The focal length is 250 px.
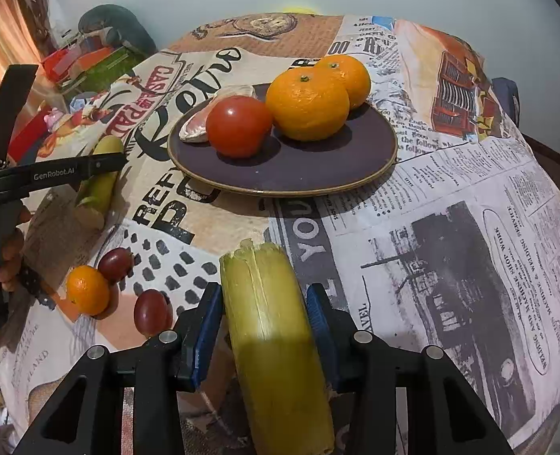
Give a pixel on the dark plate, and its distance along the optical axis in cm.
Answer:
[310, 165], 17.3 cm

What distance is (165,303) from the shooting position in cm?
12.5

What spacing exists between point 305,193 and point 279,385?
0.10 m

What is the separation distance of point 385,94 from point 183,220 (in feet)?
0.80

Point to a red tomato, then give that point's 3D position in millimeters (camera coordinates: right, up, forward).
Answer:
(239,125), at (-27, 69, 155)

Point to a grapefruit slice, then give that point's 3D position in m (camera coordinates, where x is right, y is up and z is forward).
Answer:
(200, 123), at (-0.065, 0.086, 0.185)

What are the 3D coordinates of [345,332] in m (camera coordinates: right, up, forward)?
(0.024, -0.038, 0.081)

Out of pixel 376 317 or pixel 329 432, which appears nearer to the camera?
pixel 329 432

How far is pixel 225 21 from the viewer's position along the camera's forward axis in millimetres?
383

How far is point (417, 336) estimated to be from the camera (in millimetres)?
108

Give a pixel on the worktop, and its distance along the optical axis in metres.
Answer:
[450, 213], 0.142 metres

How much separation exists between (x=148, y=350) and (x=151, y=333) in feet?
0.19

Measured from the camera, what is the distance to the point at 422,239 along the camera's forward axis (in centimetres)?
13.7

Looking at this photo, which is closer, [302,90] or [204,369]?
[204,369]

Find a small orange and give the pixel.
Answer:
[87,289]

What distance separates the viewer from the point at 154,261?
0.486 feet

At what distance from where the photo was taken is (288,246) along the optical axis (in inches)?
5.62

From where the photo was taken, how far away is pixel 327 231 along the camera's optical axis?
0.485 ft

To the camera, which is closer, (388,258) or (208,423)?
(208,423)

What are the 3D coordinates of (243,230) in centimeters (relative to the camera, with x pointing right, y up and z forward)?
(-2.3, -0.2, 15.3)

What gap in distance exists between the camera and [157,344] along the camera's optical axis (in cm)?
6.8

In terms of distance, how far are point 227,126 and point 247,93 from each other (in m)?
0.08
